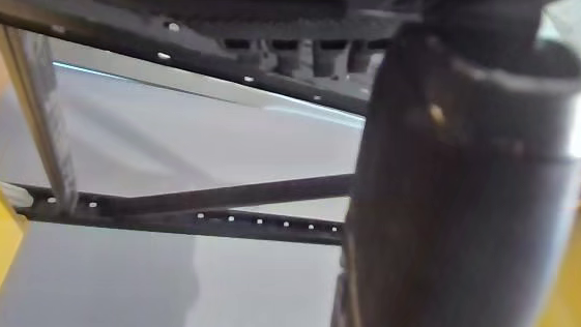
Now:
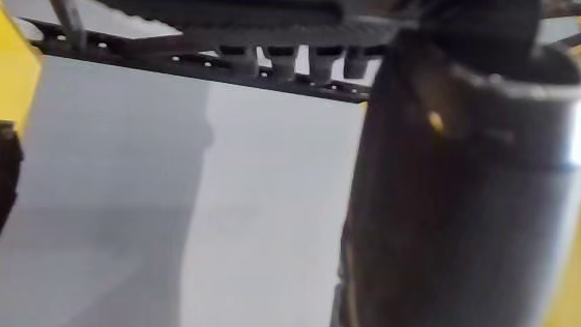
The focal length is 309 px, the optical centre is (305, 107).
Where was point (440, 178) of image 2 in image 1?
on the gripper
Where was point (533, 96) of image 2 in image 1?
moved
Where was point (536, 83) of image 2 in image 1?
on the gripper
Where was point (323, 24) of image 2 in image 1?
on the gripper
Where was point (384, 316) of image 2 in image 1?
on the gripper
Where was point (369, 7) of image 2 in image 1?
on the gripper
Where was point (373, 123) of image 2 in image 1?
on the gripper
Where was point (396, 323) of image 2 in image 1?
on the gripper
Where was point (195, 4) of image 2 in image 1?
on the gripper
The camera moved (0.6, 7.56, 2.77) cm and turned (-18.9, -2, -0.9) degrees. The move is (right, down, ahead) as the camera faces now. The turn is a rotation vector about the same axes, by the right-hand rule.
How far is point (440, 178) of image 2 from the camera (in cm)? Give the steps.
In image 1: it moves with the camera, so can't triangulate
Depth ≈ 4.9 cm
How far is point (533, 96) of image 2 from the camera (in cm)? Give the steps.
In image 1: it moved, so can't triangulate
Depth ≈ 4.3 cm
